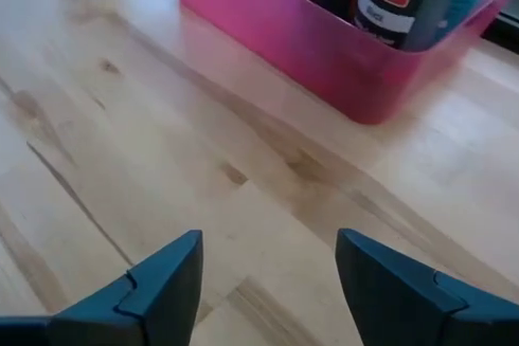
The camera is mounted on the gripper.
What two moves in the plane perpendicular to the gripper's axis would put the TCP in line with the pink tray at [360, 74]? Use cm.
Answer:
right: 6.4cm / up: 4.6cm
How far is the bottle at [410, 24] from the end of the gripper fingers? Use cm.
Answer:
15.9cm
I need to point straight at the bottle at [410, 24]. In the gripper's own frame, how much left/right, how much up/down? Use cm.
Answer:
right: 8.2cm / up: 7.3cm
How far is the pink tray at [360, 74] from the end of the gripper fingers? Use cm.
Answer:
15.8cm
